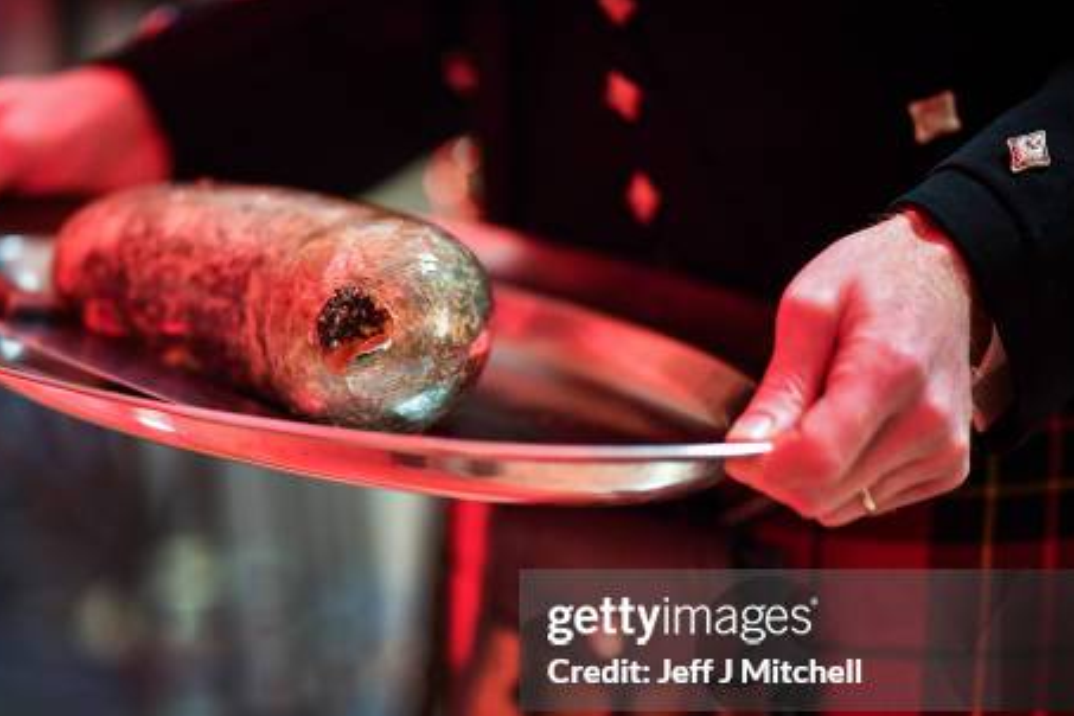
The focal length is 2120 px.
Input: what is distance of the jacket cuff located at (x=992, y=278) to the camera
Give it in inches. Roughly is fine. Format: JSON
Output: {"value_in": 31}
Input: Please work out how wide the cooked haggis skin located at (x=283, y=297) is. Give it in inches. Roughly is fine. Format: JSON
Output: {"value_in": 3}
